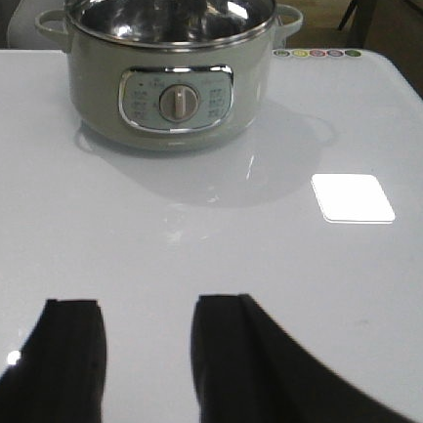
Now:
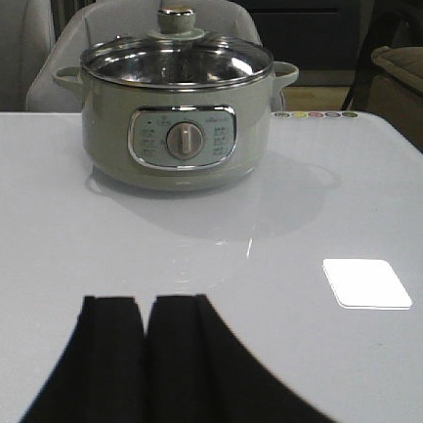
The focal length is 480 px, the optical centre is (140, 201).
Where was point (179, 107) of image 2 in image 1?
[173, 69]
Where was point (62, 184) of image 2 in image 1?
[49, 140]
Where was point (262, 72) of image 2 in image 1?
[264, 25]
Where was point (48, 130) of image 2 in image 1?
[33, 72]
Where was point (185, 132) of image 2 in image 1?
[179, 95]
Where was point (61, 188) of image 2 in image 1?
[49, 144]
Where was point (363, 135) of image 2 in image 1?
[366, 79]
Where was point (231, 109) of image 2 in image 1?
[228, 69]
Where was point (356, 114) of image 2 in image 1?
[359, 53]
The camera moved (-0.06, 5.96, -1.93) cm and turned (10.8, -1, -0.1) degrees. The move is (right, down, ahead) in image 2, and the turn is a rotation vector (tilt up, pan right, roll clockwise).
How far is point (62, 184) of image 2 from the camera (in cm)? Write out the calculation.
In image 1: (49, 140)
Lens distortion: small
With the camera's turn undone = (49, 140) rotated by (-10.8, 1, 0.1) degrees = (58, 231)
Parallax in y = 231 - 184 = 47 px
Pixels from centre = 231 - 201 = 30 px
Depth = (focal length · move down - pixels from centre · move ahead) / parallax = (480 · 5.96 - 30 · (-1.93)) / 47 = (2860.8 - (-57.9)) / 47 = 2918.7 / 47 = 62.1 cm
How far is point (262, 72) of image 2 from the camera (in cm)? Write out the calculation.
In image 1: (264, 25)
Lens distortion: small
With the camera's turn undone = (264, 25) rotated by (-10.8, 1, 0.1) degrees = (267, 122)
Parallax in y = 122 - 72 = 50 px
Pixels from centre = 122 - 201 = -79 px
Depth = (focal length · move down - pixels from centre · move ahead) / parallax = (480 · 5.96 - (-79) · (-1.93)) / 50 = (2860.8 - 152.47) / 50 = 2708.33 / 50 = 54.2 cm
